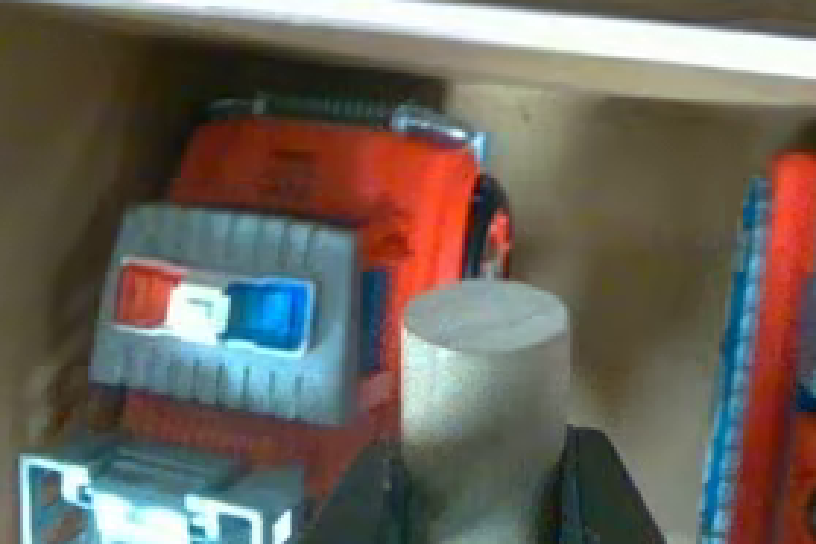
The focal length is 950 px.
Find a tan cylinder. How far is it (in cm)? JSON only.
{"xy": [484, 329], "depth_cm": 8.5}
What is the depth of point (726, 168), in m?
0.188
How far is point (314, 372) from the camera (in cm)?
13.7
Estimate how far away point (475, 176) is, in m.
0.174
